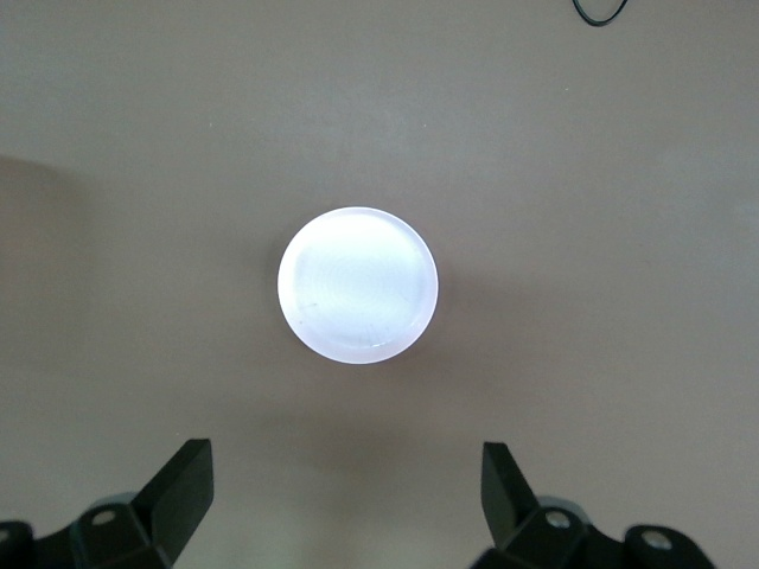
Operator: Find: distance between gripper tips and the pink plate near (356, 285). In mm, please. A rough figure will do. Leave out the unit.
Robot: 388
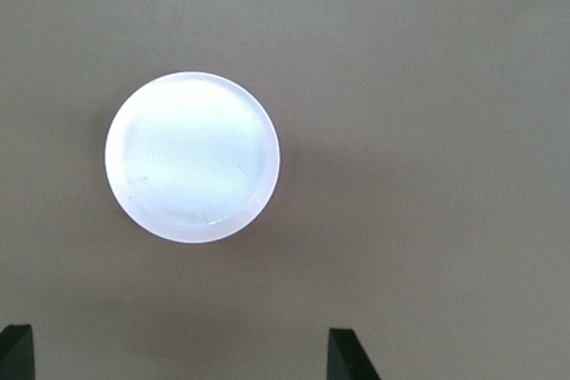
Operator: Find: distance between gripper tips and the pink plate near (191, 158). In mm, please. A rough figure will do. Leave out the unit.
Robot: 388
